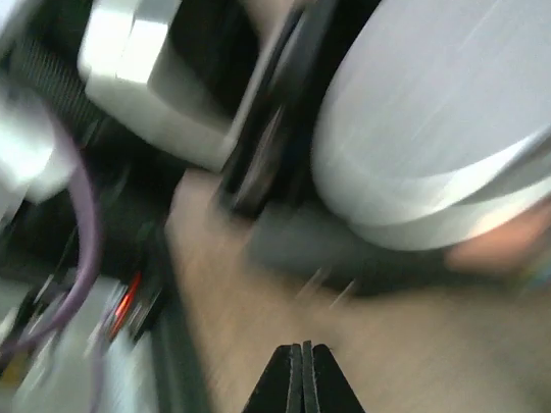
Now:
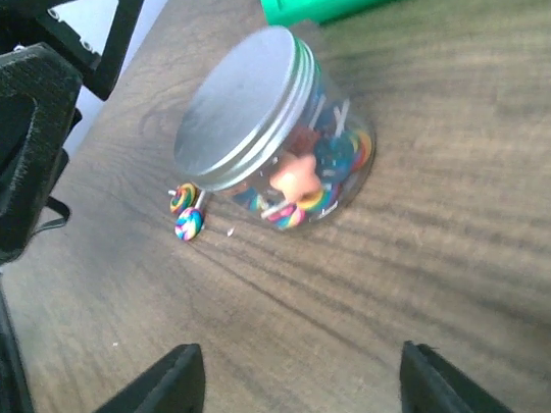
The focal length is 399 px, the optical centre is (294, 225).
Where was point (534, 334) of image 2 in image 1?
out of view
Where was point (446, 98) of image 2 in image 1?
out of view
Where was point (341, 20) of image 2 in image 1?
out of view
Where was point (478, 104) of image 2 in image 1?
out of view
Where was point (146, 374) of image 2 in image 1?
on the gripper
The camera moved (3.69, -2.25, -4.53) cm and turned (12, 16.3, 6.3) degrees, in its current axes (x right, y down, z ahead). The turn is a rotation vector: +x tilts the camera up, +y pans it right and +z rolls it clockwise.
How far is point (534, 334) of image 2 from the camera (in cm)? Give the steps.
Same point in image 1: out of view, so can't triangulate
Depth by eye ≈ 12.4 cm
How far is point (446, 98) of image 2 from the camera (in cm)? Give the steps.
Same point in image 1: out of view, so can't triangulate
Depth by eye ≈ 18.7 cm
